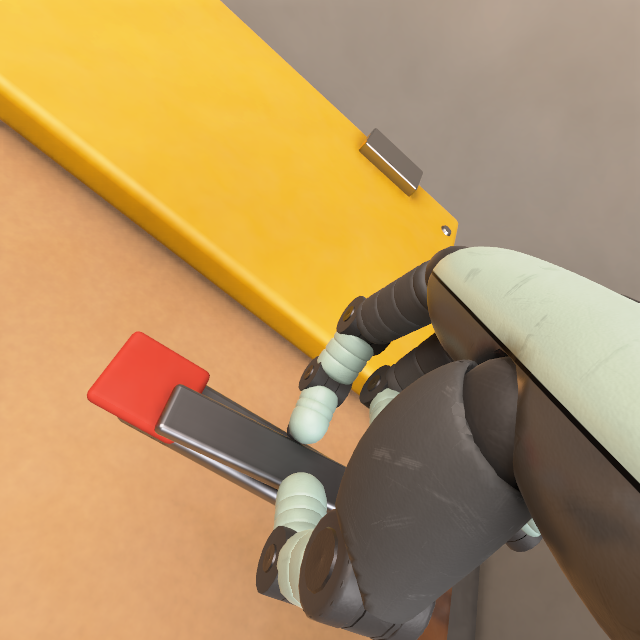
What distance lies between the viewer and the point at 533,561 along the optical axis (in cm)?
126.5

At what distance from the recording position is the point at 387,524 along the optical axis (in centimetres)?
7.9

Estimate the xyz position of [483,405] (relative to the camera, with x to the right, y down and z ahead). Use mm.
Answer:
(25, 13, 73)

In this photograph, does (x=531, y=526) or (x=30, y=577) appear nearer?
(x=531, y=526)

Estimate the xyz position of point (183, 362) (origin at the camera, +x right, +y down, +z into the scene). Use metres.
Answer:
(-0.047, 0.014, 0.161)

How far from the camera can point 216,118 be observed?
1.342 ft

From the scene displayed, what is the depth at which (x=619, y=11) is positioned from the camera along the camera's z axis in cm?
69.2

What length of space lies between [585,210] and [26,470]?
0.959 metres

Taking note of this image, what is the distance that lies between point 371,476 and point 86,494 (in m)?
0.214

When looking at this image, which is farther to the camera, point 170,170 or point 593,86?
point 593,86

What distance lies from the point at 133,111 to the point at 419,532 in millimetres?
371

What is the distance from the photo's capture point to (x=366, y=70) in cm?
84.9

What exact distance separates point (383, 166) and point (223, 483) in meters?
0.393

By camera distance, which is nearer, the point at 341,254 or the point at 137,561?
the point at 137,561

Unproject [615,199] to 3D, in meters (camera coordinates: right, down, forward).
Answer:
(0.537, -0.219, 0.857)

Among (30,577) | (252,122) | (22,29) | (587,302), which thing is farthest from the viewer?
(252,122)

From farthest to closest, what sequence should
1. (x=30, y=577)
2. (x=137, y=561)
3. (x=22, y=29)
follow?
1. (x=22, y=29)
2. (x=137, y=561)
3. (x=30, y=577)

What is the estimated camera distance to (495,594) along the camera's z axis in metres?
1.294

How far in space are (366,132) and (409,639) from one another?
3.071 feet

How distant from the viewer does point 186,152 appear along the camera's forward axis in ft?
1.199

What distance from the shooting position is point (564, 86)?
772mm

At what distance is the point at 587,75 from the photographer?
0.753m

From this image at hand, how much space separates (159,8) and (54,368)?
366mm
